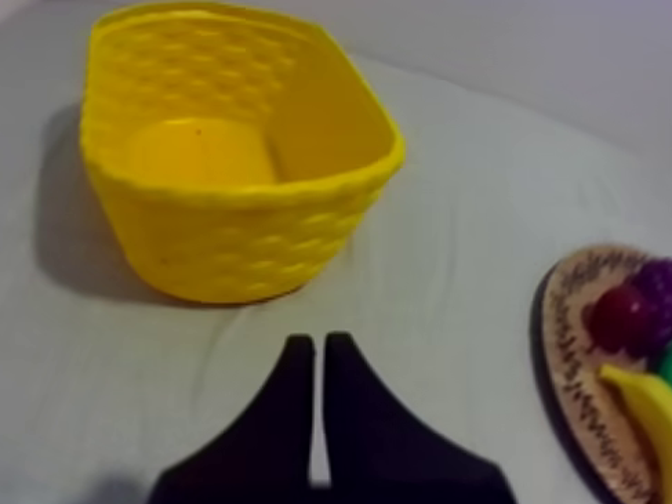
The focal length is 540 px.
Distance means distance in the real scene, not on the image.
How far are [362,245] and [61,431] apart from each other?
10.58 inches

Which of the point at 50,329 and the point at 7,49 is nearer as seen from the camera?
the point at 50,329

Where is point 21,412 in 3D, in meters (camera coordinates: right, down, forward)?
(-0.180, 0.093, 0.258)

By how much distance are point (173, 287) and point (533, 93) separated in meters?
0.58

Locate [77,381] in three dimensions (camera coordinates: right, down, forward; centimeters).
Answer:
(-15.3, 7.7, 28.4)

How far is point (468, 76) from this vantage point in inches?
26.81

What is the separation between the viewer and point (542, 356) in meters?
0.39

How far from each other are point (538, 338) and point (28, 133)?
48.3 cm

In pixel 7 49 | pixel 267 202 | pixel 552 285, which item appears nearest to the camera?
pixel 267 202

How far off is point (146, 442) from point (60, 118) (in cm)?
33.7

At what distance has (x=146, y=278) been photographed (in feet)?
1.09

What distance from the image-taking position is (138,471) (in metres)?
0.26

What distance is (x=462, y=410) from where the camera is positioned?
0.34 meters

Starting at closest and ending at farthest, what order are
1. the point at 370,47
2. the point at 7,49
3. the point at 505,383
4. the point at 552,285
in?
the point at 505,383
the point at 552,285
the point at 7,49
the point at 370,47

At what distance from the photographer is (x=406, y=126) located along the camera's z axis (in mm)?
580

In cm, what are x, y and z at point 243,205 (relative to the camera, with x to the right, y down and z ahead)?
(-4.8, -2.4, 27.2)

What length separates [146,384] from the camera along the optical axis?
29.7cm

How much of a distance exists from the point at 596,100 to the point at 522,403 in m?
0.52

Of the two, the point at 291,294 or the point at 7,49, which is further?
the point at 7,49

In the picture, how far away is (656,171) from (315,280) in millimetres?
616

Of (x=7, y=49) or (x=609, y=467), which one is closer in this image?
(x=609, y=467)

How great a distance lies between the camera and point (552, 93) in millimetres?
684

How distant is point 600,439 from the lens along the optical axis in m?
0.33
